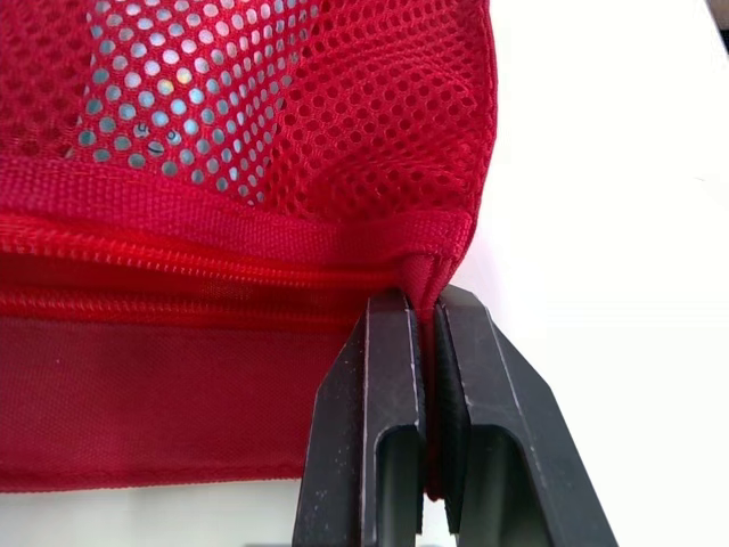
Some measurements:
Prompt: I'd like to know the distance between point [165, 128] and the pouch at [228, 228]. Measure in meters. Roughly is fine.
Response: 0.04 meters.

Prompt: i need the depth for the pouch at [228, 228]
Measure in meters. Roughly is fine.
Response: 0.09 meters.

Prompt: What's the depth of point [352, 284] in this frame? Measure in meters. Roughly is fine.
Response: 0.09 meters.

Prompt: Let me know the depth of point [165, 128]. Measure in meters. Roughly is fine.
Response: 0.11 meters.

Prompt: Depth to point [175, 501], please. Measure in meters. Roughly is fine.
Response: 0.11 meters.

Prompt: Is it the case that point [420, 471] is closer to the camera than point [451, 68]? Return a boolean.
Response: True

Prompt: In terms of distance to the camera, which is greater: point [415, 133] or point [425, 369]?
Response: Point [415, 133].

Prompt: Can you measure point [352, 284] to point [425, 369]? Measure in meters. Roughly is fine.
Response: 0.03 meters.

